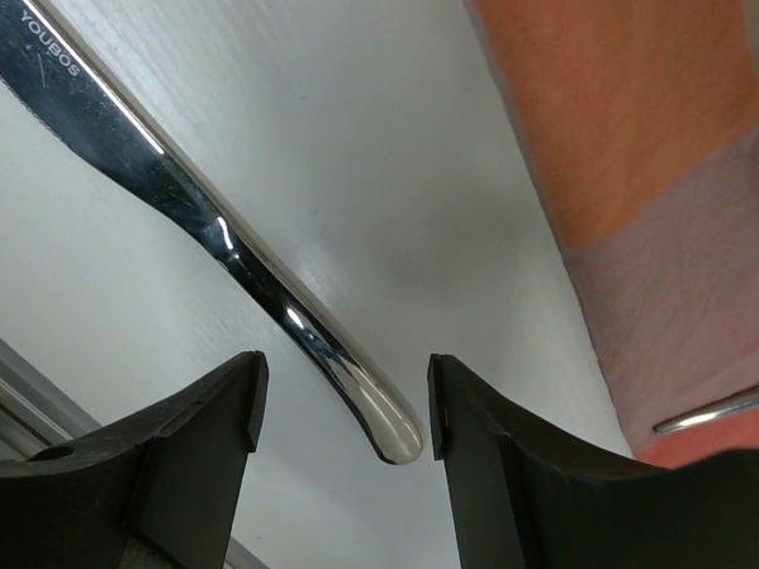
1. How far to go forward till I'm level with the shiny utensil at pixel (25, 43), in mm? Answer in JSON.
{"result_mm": 46}
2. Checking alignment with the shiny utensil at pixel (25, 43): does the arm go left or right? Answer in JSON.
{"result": "left"}
